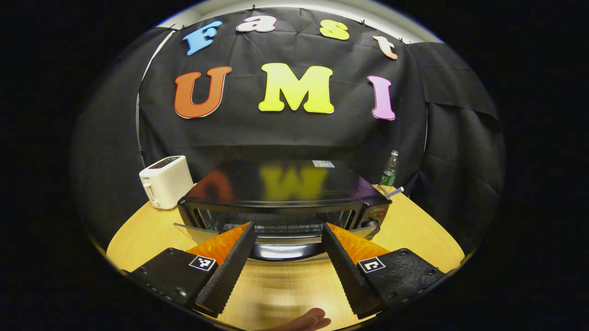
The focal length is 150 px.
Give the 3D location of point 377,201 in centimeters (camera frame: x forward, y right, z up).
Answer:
(18.0, 12.0, -5.3)

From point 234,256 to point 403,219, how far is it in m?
0.50

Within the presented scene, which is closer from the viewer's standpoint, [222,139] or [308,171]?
[308,171]

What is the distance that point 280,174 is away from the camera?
269 millimetres

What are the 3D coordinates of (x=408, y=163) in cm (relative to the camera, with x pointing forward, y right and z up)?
(70.0, 71.1, 3.2)

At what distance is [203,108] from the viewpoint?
19.86 inches

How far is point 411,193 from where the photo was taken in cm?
77.3

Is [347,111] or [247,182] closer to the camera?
[247,182]

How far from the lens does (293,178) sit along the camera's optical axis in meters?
0.25

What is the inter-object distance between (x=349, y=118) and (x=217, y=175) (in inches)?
23.51

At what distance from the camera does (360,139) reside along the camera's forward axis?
0.63m

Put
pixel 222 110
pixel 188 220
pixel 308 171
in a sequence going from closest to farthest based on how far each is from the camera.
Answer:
1. pixel 188 220
2. pixel 308 171
3. pixel 222 110

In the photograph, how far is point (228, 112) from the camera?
53.3cm

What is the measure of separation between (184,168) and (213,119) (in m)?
0.26

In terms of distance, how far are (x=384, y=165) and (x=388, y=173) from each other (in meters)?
0.28

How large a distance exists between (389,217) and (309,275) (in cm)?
32.2

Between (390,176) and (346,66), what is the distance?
61.1 cm

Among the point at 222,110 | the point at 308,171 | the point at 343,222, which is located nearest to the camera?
the point at 343,222

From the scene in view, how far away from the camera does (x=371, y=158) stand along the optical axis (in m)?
0.67

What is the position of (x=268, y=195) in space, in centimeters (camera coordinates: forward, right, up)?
(19.4, -3.3, -4.1)

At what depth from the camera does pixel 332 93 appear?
55.8 cm

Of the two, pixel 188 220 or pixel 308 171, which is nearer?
pixel 188 220

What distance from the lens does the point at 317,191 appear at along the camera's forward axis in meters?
0.21
